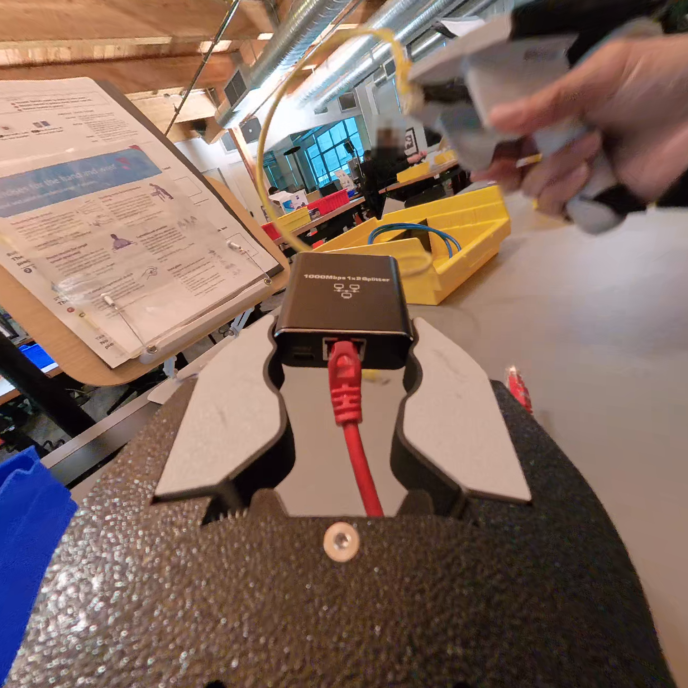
What is the depth value of the spot at pixel (211, 39)? [cm] Return JSON.
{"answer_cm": 376.7}

What's the range from the camera to the spot at pixel (90, 39)? [cm] Return JSON.
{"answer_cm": 300.4}

What distance separates the spot at pixel (356, 368) from the camera? [cm] Return JSON.
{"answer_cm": 10.6}

Report the depth value at the spot at pixel (515, 206). [cm] Return JSON.
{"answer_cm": 69.7}

The spot at pixel (528, 407) — depth? [cm] Return JSON.
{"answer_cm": 18.8}

